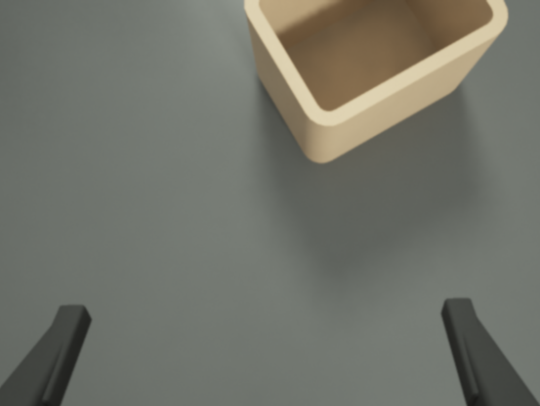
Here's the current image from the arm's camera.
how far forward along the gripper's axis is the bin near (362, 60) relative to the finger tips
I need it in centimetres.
The bin near (362, 60): 16.7 centimeters.

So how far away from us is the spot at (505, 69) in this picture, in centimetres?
It's 25.7 centimeters away.

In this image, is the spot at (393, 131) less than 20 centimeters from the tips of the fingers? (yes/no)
Yes.

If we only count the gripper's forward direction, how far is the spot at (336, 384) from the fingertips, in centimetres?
That'd be 4.1 centimeters.

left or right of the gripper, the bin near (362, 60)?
My answer: right.

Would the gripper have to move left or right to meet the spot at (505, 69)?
Right.

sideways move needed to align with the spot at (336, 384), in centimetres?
Just about 3.0 centimeters right.

